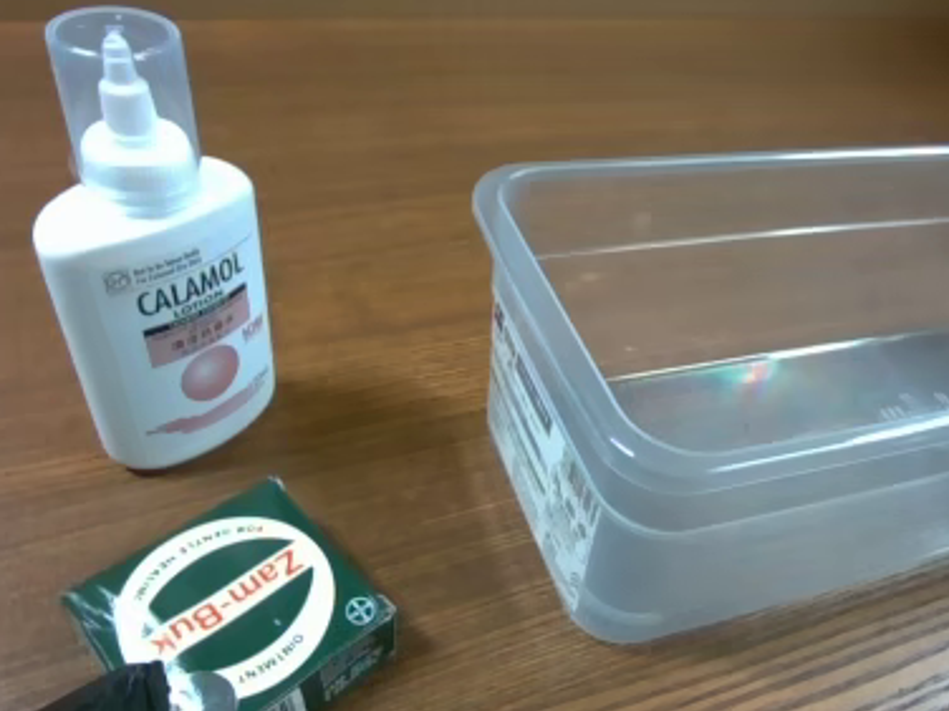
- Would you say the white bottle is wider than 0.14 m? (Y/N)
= N.
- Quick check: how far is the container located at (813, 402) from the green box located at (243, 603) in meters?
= 0.239
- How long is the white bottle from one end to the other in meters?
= 0.134
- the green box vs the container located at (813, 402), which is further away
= container
